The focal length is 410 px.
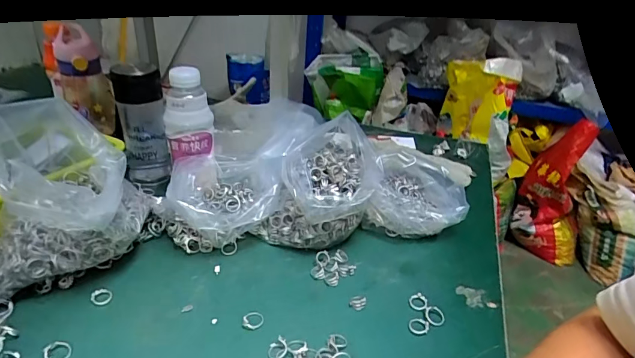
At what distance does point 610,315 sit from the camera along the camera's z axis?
31.4 centimetres

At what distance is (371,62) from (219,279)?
154.0 centimetres

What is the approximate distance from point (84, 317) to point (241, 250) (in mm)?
189

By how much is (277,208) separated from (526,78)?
148.5cm

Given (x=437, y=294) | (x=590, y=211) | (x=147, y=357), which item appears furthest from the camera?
(x=590, y=211)

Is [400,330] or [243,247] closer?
[400,330]

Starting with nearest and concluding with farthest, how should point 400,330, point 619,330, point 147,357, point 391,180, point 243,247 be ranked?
point 619,330
point 147,357
point 400,330
point 243,247
point 391,180

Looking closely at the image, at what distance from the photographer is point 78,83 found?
2.319 feet

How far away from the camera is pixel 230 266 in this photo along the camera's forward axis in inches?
20.12

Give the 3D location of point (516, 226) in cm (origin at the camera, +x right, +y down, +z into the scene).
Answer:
(84.5, 20.3, 173.1)

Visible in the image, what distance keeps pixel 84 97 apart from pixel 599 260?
184.7cm

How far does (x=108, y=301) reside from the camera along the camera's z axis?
44.9 cm

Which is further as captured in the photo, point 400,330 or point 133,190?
point 133,190

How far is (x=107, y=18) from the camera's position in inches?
87.27

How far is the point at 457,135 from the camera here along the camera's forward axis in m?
1.645

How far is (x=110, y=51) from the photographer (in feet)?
8.202

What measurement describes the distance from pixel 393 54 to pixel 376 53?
0.249 feet

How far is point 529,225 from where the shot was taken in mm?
1703

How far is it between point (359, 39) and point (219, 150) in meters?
1.419

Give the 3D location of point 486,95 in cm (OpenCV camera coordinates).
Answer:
(65.1, -32.3, 157.2)

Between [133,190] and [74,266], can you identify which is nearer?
[74,266]

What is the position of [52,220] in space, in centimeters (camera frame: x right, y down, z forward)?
(-25.7, 4.0, 39.6)

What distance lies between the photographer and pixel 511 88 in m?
1.542
